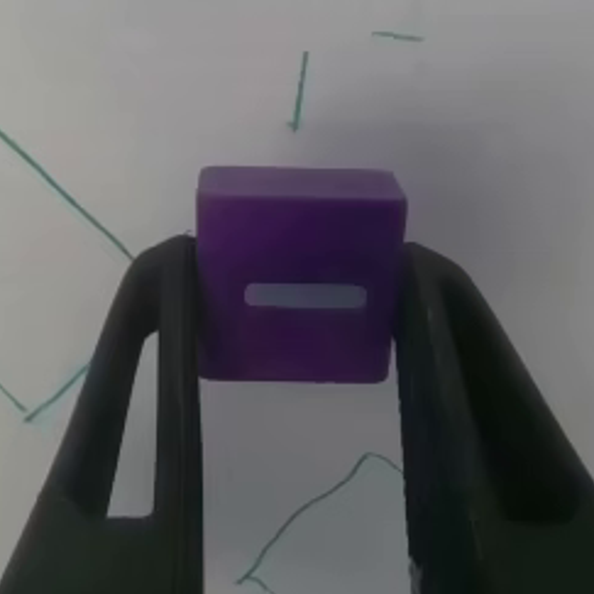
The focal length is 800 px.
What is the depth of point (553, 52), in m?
0.139
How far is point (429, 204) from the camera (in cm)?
15.1
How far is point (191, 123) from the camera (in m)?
0.143
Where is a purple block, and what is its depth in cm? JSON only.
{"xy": [299, 233], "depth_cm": 11.3}
